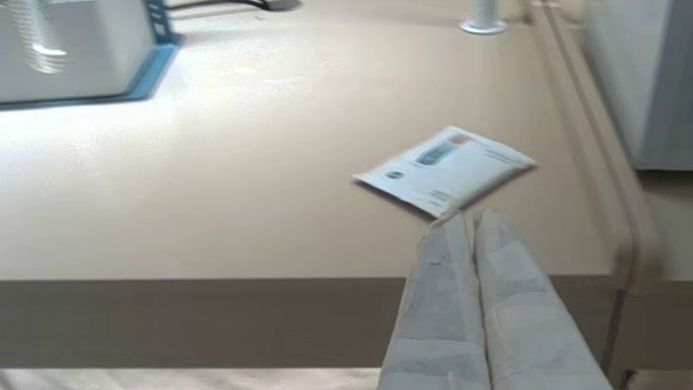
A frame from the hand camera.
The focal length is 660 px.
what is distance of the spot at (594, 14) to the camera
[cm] approximately 70.8cm
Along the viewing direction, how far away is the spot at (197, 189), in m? approximately 0.578m
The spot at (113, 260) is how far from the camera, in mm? approximately 504mm
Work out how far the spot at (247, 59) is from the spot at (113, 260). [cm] approximately 38.7cm
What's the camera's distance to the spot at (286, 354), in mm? approximately 513mm
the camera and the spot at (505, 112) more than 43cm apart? yes
